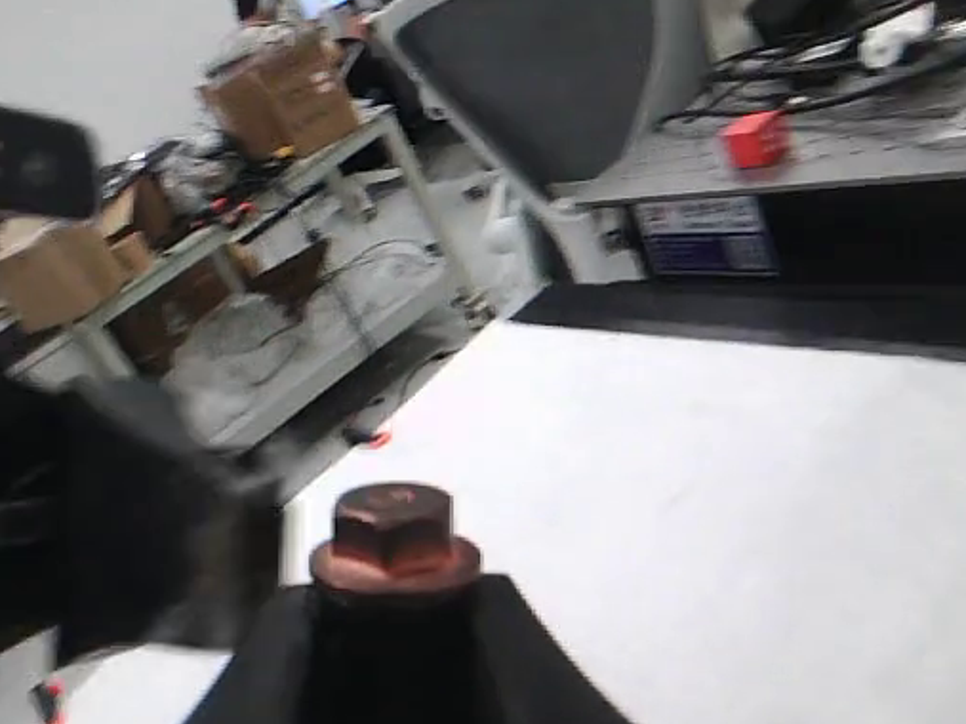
In the real world, how wide is the cardboard box at 286,98? (in m)
Answer:
0.34
